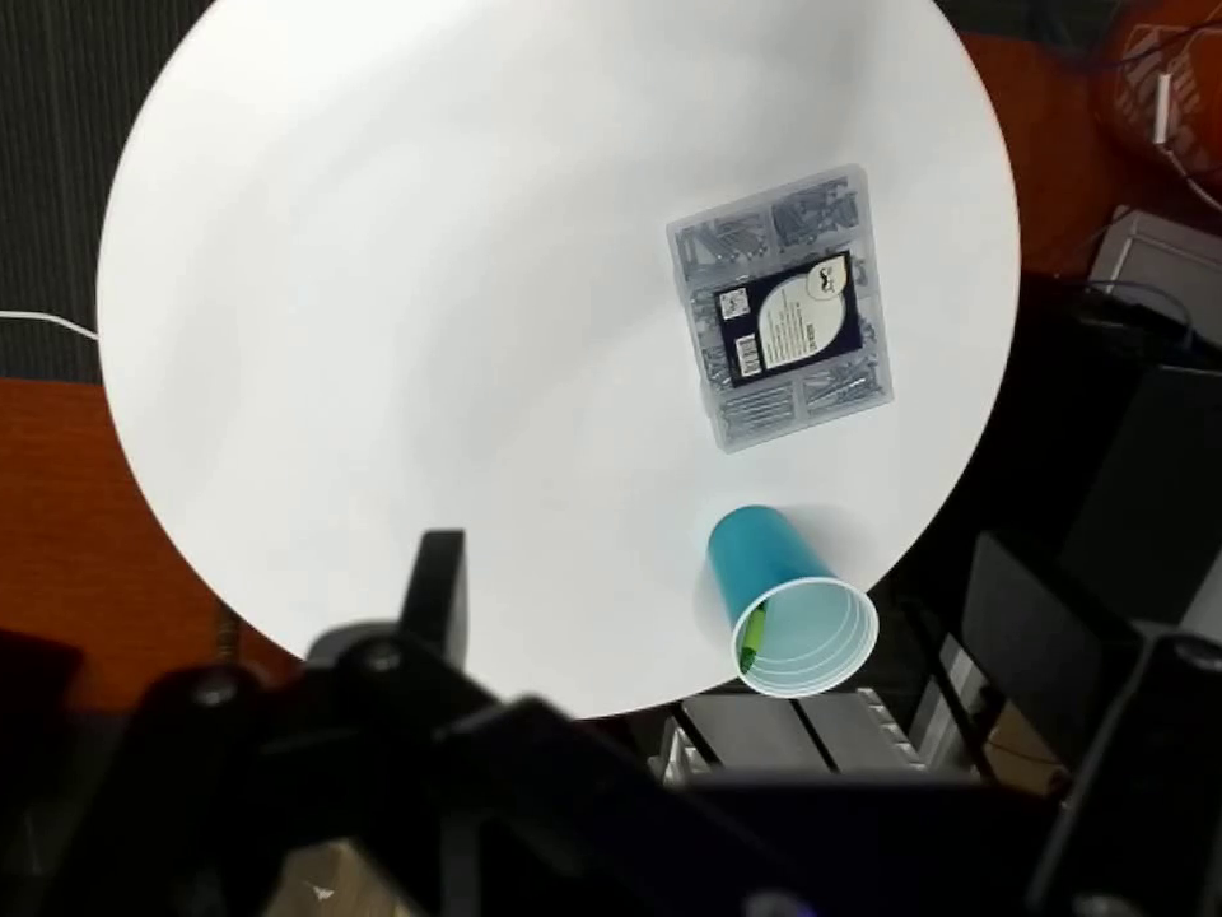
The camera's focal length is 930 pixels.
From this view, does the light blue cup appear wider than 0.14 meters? Nope.
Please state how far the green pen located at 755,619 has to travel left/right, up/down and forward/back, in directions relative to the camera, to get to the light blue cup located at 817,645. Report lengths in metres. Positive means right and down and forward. (0.046, 0.020, 0.016)
